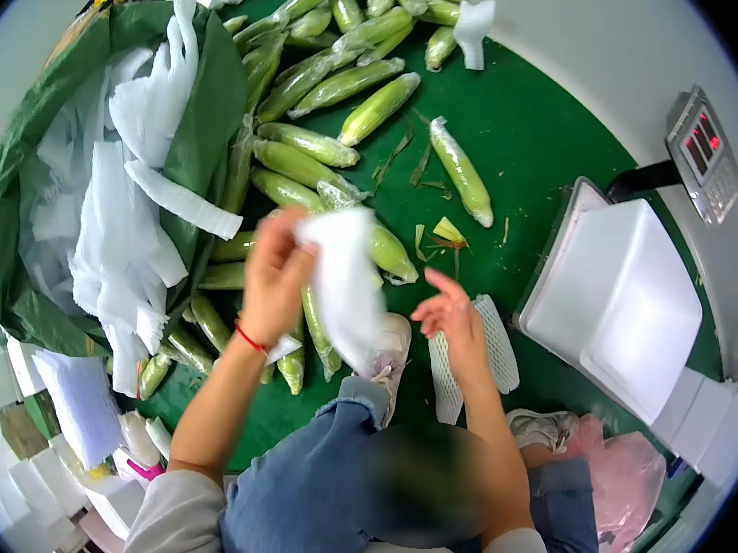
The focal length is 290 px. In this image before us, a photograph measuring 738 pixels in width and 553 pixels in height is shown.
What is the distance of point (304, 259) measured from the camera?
26.3cm

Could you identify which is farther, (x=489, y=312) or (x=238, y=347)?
(x=489, y=312)

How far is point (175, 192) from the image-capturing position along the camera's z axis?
1.095 feet

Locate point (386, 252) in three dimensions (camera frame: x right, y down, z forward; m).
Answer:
(0.030, -0.042, 0.489)

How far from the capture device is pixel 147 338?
308mm

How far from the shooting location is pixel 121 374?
0.278 m

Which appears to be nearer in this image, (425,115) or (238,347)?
(238,347)

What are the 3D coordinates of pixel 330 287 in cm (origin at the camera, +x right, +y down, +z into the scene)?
(-3.9, 1.1, 28.2)

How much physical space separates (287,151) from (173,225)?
0.241 meters

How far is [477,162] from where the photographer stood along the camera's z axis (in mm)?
527

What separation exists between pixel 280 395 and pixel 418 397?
304mm

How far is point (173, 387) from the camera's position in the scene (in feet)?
1.977

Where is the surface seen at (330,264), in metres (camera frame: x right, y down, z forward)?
(-0.037, -0.012, 0.273)

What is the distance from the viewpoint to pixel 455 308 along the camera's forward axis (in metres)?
0.270

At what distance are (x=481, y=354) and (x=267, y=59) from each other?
0.617 metres

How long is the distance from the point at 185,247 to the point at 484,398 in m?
0.477

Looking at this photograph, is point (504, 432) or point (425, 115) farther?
point (425, 115)

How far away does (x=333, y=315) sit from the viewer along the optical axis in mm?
298

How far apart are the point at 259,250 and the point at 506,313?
0.501 metres

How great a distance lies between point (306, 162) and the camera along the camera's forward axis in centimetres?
47.9

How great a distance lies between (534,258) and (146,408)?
3.738 ft
